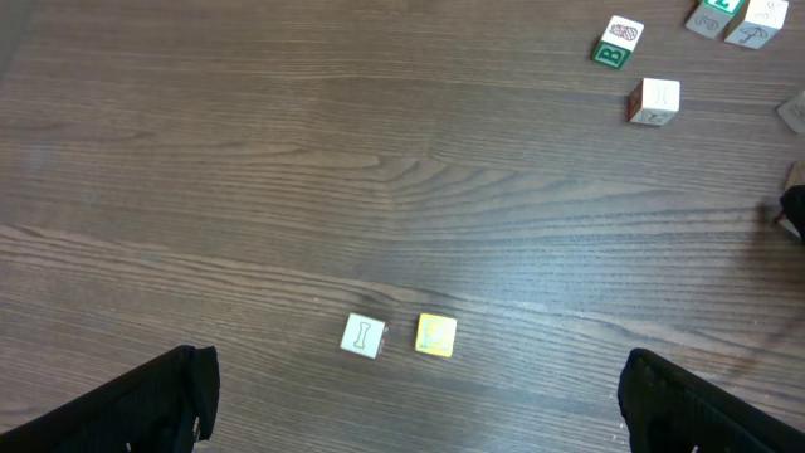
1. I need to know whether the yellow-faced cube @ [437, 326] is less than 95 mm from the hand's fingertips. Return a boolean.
False
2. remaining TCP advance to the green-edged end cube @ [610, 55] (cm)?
35 cm
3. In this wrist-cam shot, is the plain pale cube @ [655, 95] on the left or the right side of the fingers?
Right
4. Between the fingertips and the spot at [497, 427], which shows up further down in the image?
The spot at [497, 427]
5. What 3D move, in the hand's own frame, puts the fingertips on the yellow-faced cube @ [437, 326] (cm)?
3 cm to the right, 14 cm down and 19 cm forward
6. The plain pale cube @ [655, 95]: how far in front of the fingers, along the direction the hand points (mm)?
299 mm
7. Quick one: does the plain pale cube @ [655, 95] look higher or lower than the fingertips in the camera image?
Higher
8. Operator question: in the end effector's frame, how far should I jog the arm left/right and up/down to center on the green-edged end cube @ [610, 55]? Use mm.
197 mm to the right and 49 mm up
